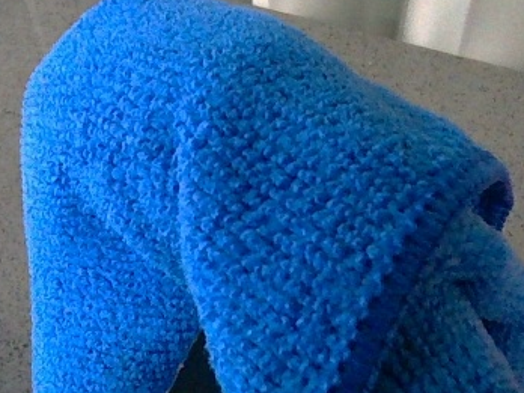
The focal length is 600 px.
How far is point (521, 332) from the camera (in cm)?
8.7
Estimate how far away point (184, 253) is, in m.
0.074
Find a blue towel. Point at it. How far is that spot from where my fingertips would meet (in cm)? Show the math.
Where the fingertips would meet: pixel (235, 312), depth ≈ 10.0 cm
Blue towel: pixel (226, 185), depth ≈ 7.2 cm
Forward = object depth − fingertip depth = 7.2 − 10.0 = -2.8 cm
Right of the fingertips ≈ -0.3 cm
Down from the fingertips ≈ -2.1 cm
Distance = √(forward² + right² + down²) = √((-2.8)² + (-0.3)² + (-2.1)²) = 3.5 cm
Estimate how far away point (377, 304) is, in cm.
6.3
